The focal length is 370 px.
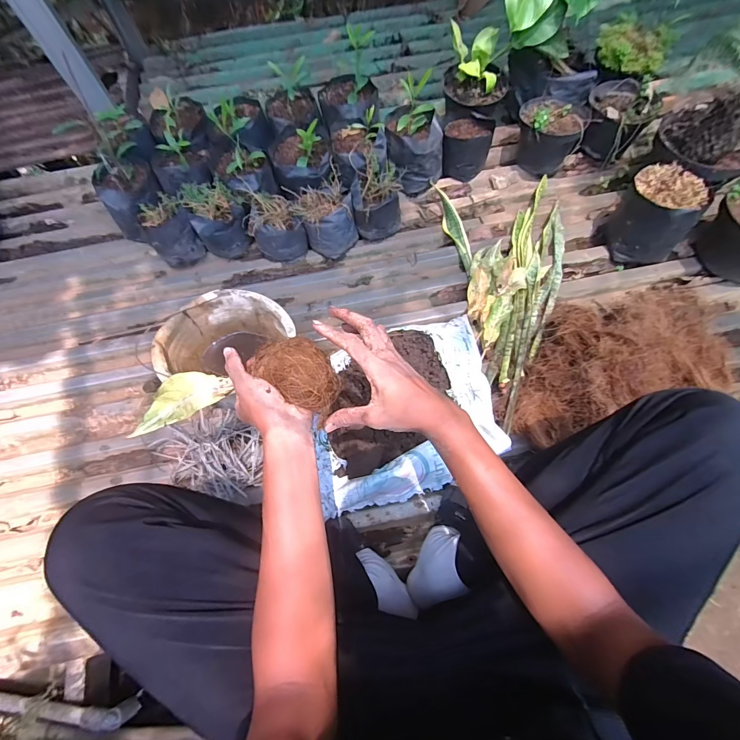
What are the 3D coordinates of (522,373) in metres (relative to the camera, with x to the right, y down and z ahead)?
(0.308, 0.006, 0.745)

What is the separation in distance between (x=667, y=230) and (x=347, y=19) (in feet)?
4.543

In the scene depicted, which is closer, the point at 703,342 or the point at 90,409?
the point at 703,342

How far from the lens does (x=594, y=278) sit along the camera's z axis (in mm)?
891

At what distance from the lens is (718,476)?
13.53 inches

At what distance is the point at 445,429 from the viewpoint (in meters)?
0.388

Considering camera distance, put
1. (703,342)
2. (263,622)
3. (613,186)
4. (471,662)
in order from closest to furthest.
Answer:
(263,622), (471,662), (703,342), (613,186)

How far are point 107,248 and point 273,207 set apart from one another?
52.4 centimetres

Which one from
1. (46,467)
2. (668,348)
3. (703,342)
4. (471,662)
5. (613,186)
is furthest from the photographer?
(613,186)

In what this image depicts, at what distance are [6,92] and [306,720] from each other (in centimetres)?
197.6

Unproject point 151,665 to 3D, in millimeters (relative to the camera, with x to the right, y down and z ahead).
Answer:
(-213, 288, 358)

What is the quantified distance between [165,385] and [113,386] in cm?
48.1

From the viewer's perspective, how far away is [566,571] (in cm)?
34.6

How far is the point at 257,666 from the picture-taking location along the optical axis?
0.346 metres

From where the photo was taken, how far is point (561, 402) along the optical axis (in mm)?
673

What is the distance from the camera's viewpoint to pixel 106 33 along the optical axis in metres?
1.289

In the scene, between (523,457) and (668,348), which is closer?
(668,348)

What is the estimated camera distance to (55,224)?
41.29 inches

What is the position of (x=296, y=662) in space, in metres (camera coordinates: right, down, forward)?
(-0.068, 0.270, 0.340)

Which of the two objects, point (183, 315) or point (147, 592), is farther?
point (183, 315)

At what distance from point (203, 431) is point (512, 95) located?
120.6cm

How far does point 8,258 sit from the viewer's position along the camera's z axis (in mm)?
1031

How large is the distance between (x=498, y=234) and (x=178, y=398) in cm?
84.8
